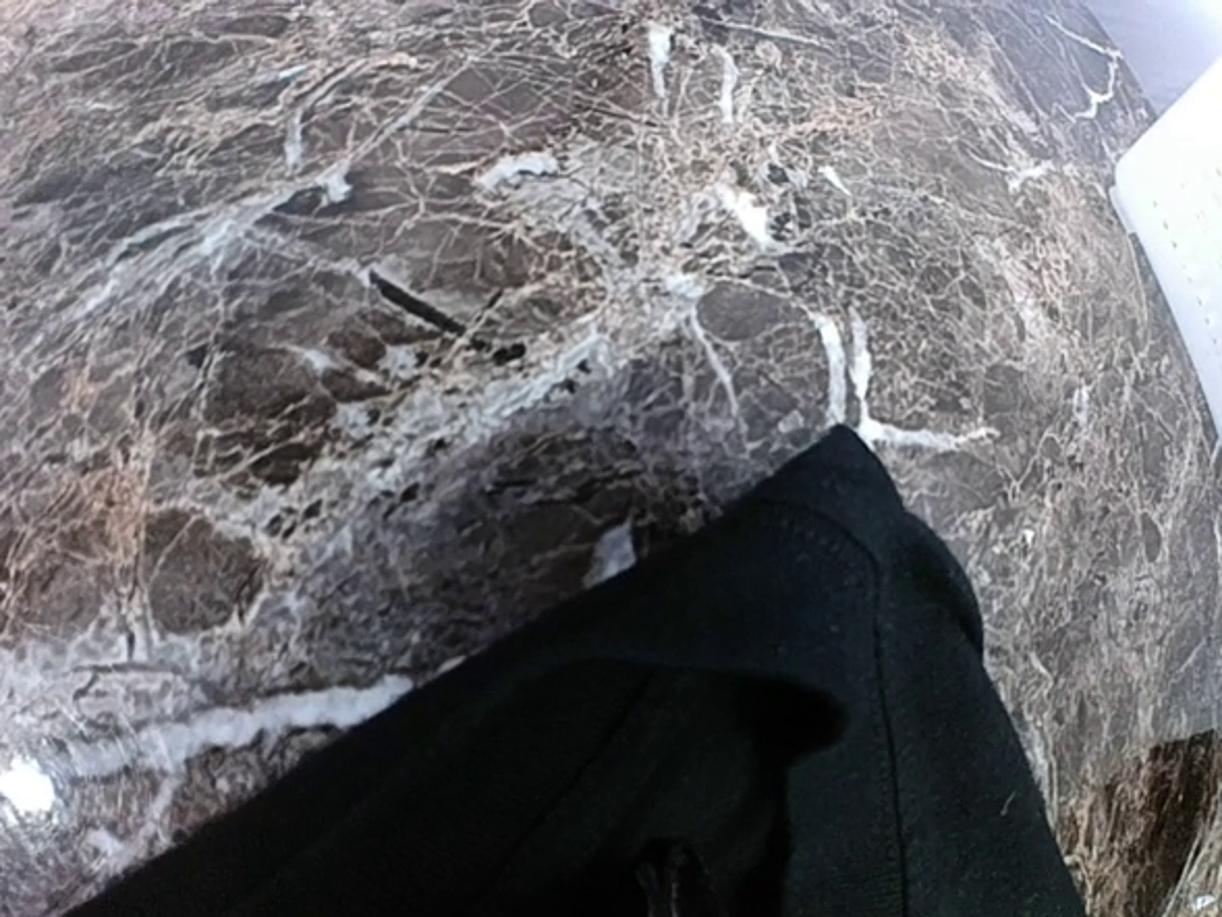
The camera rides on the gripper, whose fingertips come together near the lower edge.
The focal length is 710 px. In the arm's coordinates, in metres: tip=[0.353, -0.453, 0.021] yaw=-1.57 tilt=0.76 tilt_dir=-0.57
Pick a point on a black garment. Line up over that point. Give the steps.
Black garment: at (739, 776)
Going straight down, the gripper lands at: (638, 863)
Gap right in the image: about 0.017 m
Gap up in the image: about 0.012 m
Image right, in the arm's axes = (cos(yaw), sin(yaw)) = (cos(-1.57), sin(-1.57)) = (0.001, -1.000)
Image up, in the arm's axes = (-sin(yaw), cos(yaw)) = (1.000, 0.001)
Move = gap right * image right + gap up * image up = 0.017 * (0.001, -1.000) + 0.012 * (1.000, 0.001) = (0.012, -0.017) m
Goal = tip + move = (0.353, -0.453) + (0.012, -0.017) = (0.365, -0.470) m
Distance to move = sqrt(0.012^2 + (-0.017)^2) = 0.021 m
Already lined up (within 0.02 m)? 0.021 >= 0.02, so no
